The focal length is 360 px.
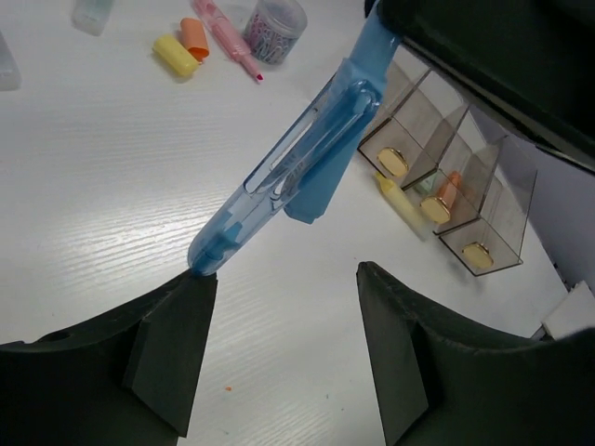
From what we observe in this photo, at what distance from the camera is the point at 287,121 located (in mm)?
412

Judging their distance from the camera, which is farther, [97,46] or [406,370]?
[97,46]

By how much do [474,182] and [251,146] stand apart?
322mm

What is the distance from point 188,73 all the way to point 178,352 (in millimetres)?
320

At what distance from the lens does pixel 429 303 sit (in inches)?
3.79

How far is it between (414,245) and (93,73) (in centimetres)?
37.8

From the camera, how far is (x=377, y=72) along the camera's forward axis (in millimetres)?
92

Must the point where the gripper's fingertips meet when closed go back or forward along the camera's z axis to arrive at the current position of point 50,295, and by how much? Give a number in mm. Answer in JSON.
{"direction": "forward", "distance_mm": 91}

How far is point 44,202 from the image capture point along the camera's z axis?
0.258 meters

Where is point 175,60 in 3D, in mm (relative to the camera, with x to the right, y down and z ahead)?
(-120, -161, 347)

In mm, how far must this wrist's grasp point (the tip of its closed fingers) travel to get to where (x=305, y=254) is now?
208

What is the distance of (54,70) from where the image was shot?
0.974ft

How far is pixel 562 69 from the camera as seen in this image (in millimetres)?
90

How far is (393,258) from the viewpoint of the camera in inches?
16.41

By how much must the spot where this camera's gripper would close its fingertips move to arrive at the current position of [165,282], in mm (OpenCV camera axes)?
(-99, 25, 132)

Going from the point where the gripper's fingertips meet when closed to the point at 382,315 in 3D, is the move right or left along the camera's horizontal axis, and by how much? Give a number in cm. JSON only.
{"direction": "right", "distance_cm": 3.0}

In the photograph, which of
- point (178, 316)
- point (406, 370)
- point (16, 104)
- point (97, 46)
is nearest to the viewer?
point (406, 370)

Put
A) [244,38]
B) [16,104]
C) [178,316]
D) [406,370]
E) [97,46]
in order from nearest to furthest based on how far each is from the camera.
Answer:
[406,370] < [178,316] < [16,104] < [97,46] < [244,38]

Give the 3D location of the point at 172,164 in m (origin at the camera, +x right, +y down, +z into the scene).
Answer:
(-0.113, -0.056, 0.320)

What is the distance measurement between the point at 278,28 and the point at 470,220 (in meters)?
0.310

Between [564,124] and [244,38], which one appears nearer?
[564,124]

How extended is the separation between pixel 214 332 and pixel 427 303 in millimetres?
224

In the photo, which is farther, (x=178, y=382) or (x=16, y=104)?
(x=16, y=104)

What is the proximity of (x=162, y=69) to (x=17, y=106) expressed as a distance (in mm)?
129

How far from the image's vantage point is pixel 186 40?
0.363 m

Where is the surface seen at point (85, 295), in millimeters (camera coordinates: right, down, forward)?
(-149, 47, 251)

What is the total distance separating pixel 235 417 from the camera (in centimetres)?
27.1
